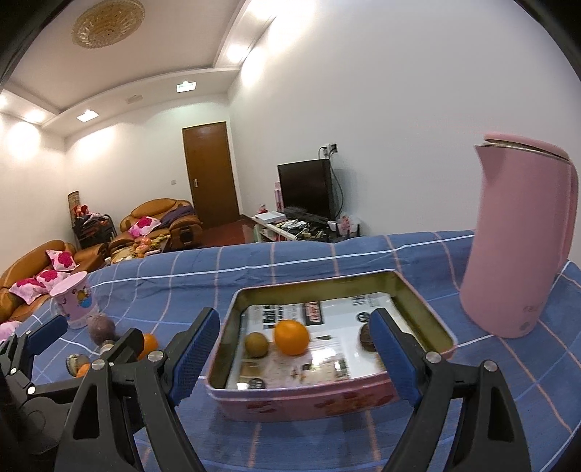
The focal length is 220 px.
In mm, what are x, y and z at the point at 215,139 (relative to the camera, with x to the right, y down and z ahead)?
(-1521, -2162, 3813)

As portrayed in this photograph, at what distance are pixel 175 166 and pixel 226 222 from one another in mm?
1538

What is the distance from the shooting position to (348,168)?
4.853ft

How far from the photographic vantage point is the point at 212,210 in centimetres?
414.7

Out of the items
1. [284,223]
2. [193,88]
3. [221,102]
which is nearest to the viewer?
[284,223]

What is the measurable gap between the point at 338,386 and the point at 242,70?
13.116ft

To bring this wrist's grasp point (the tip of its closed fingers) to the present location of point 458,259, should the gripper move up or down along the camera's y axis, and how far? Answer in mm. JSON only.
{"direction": "up", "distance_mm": 23}

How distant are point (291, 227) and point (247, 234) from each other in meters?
1.892

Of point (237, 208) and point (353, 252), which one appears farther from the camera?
point (237, 208)

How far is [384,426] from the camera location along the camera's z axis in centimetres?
12.2

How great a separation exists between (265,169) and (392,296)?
2.836 metres

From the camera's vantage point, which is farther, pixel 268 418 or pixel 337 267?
pixel 337 267

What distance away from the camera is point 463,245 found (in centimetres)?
28.4

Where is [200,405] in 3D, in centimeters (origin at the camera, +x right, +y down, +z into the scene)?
(-8.5, 14.3, 15.6)

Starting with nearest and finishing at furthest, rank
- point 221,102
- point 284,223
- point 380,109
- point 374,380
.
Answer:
point 374,380 → point 380,109 → point 284,223 → point 221,102

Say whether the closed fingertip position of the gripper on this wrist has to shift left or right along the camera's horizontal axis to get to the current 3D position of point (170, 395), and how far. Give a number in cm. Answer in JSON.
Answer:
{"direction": "left", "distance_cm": 4.3}

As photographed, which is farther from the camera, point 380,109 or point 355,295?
point 380,109

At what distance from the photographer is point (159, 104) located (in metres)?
3.067

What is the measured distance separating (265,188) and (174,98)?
9.325 ft

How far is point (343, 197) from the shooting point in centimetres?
161.5

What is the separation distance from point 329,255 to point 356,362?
16.2 cm

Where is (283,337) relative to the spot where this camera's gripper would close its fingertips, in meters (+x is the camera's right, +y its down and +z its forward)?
(-0.010, 0.050, 0.079)

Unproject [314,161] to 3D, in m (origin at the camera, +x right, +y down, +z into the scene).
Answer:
(0.158, -0.648, 1.543)

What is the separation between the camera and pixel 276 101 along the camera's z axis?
2.071 metres

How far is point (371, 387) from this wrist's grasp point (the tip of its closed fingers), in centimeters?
8.2

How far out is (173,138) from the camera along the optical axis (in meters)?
3.414

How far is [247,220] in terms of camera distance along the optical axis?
4337 mm
